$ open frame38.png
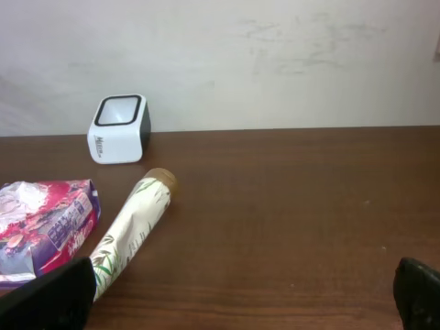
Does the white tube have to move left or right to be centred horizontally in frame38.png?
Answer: right
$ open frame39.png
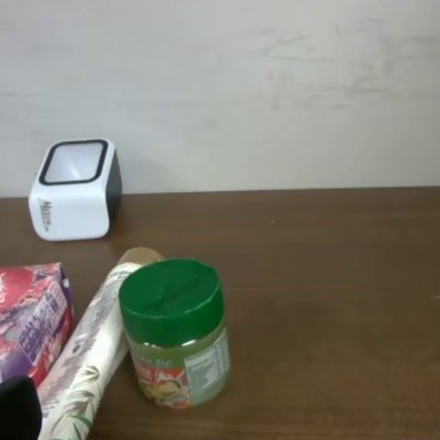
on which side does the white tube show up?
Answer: left
